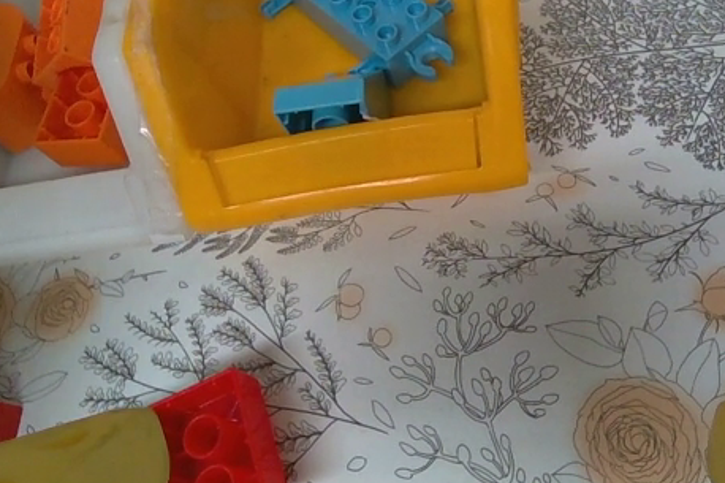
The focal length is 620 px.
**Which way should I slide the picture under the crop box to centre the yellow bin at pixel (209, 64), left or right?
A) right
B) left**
A

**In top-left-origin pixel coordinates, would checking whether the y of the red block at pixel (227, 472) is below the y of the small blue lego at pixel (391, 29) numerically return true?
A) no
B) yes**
A

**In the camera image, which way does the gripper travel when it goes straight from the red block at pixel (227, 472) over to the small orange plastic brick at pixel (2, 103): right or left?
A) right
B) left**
B

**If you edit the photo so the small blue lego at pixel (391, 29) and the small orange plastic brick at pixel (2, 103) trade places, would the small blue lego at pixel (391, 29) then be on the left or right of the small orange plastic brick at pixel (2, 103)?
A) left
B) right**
A

